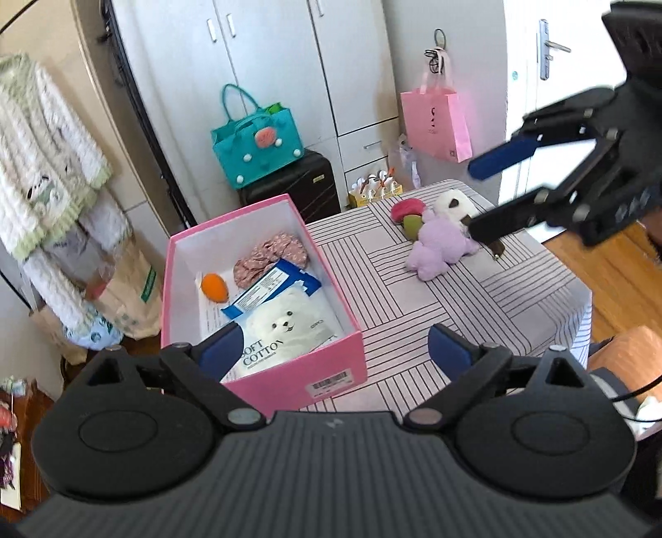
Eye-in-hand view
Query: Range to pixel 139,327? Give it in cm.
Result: It's 103 cm away.
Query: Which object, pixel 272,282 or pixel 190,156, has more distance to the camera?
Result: pixel 190,156
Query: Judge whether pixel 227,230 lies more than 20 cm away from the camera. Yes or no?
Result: Yes.
